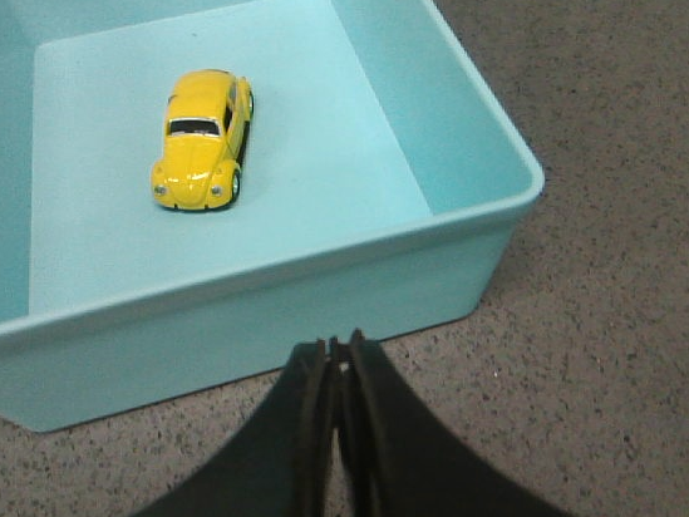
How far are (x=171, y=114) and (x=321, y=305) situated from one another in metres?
0.164

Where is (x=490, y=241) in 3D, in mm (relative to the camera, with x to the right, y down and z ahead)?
(57, -7, 240)

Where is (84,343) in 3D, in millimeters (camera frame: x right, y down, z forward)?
(-92, 30, 219)

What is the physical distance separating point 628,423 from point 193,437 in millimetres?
193

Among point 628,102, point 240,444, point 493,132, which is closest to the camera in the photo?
point 240,444

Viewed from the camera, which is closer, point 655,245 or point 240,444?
point 240,444

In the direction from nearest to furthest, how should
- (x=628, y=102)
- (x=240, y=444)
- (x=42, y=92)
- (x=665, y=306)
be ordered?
(x=240, y=444) → (x=665, y=306) → (x=628, y=102) → (x=42, y=92)

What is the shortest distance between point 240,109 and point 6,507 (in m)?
0.235

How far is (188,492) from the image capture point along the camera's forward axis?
0.228ft

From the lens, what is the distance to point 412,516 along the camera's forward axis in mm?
64

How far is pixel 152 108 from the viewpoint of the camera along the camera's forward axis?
40.2 centimetres

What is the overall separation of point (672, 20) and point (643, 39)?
0.032 meters

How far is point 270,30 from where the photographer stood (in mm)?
442

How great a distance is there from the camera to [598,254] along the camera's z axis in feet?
1.072

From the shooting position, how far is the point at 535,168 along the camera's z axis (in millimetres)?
228

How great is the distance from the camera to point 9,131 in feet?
1.179

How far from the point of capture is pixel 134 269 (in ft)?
1.093

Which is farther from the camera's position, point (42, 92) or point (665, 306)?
point (42, 92)

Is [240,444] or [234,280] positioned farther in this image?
[234,280]

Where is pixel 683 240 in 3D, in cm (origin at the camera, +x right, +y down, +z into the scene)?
(17.8, -1.0, 32.9)

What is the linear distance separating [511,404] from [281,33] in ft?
0.991

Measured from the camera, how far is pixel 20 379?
0.231 m
